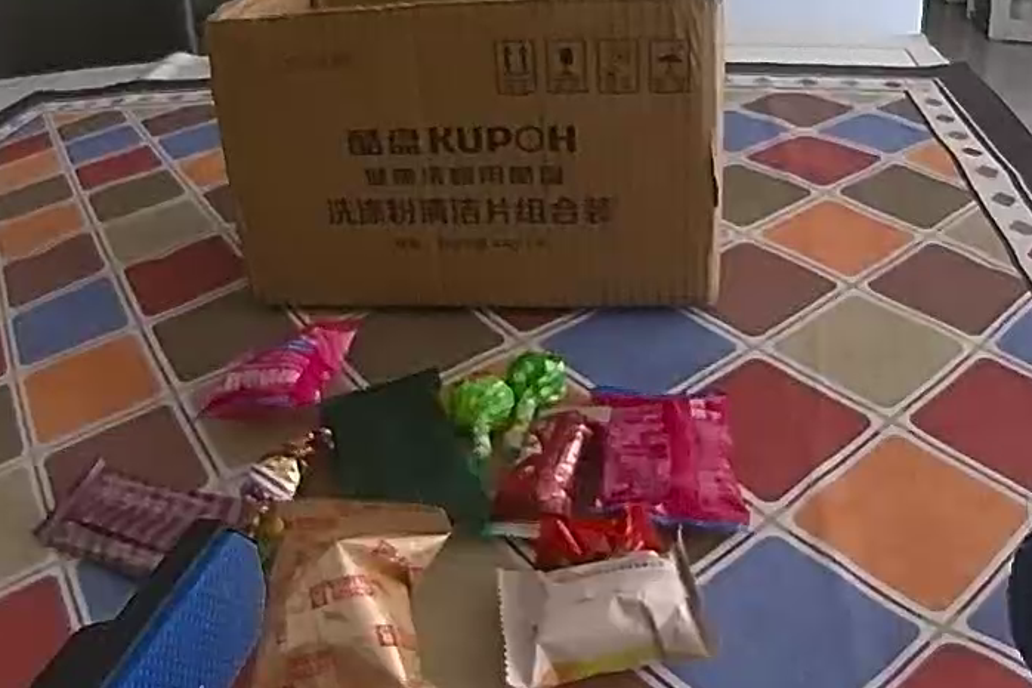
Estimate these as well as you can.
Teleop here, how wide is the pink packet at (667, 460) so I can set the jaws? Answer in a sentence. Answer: I'd put it at 4.6 cm.
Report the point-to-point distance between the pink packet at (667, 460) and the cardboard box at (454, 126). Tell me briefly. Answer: Just about 16.9 cm.
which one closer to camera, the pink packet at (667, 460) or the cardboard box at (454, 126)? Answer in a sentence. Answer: The pink packet is in front.
